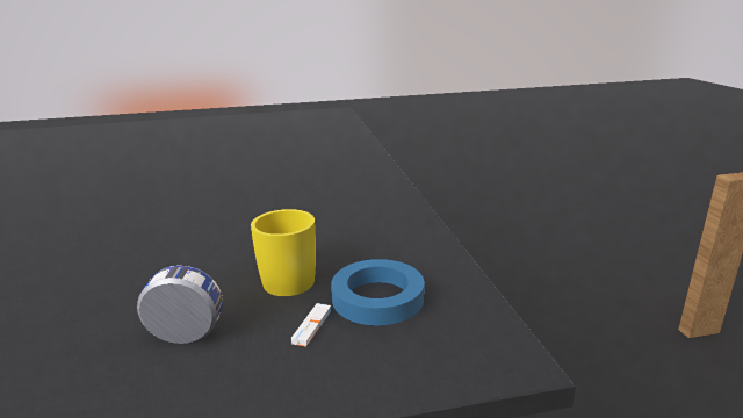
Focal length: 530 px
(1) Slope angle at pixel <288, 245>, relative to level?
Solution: about 89 degrees
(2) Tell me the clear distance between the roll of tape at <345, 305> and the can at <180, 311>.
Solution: about 128 mm
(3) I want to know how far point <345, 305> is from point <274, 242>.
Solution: about 115 mm
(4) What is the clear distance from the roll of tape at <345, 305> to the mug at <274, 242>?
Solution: about 31 mm
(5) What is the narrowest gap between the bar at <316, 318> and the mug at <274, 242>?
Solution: about 42 mm
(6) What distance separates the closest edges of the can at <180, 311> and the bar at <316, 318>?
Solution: about 84 mm
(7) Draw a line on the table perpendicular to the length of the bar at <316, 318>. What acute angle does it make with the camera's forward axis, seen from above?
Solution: about 72 degrees
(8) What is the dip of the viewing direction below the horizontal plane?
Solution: about 23 degrees
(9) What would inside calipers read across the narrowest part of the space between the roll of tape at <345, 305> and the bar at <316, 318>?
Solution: about 6 mm
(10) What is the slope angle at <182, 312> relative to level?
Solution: about 90 degrees
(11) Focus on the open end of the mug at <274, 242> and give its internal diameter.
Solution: about 70 mm
